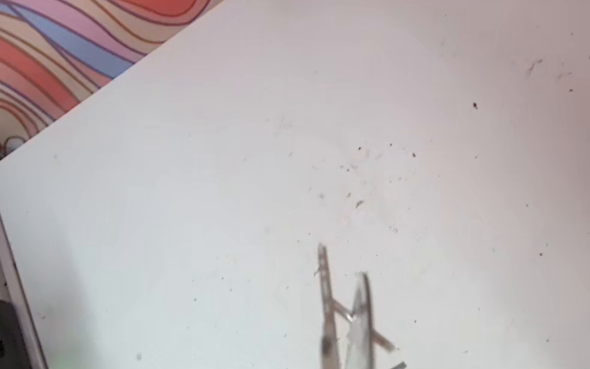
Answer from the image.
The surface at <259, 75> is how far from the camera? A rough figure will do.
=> The distance from the camera to the surface at <259, 75> comes out to 54 centimetres.
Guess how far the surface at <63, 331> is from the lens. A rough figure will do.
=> Relative to the camera, the surface at <63, 331> sits at a depth of 47 centimetres.
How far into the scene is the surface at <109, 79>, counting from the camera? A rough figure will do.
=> Seen from the camera, the surface at <109, 79> lies at a depth of 65 centimetres.
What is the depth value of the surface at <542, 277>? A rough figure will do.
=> In camera coordinates, the surface at <542, 277> has a depth of 37 centimetres.
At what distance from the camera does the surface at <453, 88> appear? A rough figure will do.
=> The surface at <453, 88> has a depth from the camera of 47 centimetres.
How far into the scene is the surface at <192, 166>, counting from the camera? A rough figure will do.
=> The estimated depth of the surface at <192, 166> from the camera is 51 centimetres.
